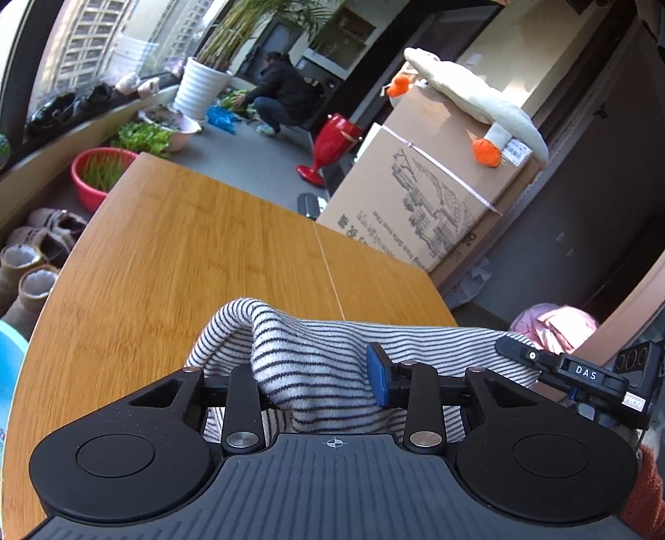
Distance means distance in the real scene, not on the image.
Question: How much distance lies between the point at 298,120 and the point at 349,318, point to point?
Answer: 8 feet

Question: From where this photo was taken, how far away is the point at 349,318?
Answer: 1 foot

Question: Depth order question: does the point at 186,95 come after the point at 298,120 going away from the camera? Answer yes or no.
Answer: no

Question: Please determine whether the point at 131,204 is closer to the camera than the point at 489,310. Answer yes or no.
Answer: yes

